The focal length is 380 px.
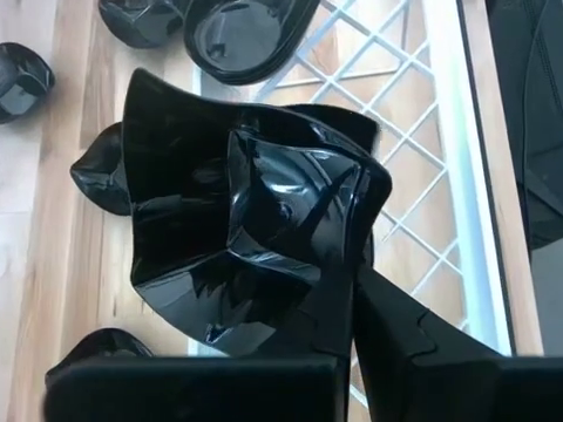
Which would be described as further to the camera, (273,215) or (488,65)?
(488,65)

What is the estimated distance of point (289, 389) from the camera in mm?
35

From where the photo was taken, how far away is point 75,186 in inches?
15.48

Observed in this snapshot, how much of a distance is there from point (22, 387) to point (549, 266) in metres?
1.21

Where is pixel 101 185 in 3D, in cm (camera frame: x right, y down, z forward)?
(-16.2, -2.3, 35.9)

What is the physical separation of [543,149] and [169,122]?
0.73 m

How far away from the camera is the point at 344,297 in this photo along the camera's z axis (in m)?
0.08

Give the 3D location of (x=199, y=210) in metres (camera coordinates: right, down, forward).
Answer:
(-0.027, 0.000, 0.128)

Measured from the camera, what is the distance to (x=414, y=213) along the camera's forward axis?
0.32m

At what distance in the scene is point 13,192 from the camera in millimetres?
405

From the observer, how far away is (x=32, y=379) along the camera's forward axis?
0.36m

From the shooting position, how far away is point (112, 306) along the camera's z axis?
35.8cm

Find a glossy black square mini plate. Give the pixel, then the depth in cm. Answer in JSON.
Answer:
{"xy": [250, 211], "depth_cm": 12.4}

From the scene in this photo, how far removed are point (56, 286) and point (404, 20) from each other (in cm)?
42.3

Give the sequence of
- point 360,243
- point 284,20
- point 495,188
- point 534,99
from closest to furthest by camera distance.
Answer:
1. point 360,243
2. point 284,20
3. point 495,188
4. point 534,99

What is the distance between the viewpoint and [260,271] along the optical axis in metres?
0.12

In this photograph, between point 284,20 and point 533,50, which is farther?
point 533,50

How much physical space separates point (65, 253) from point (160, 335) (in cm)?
12.6
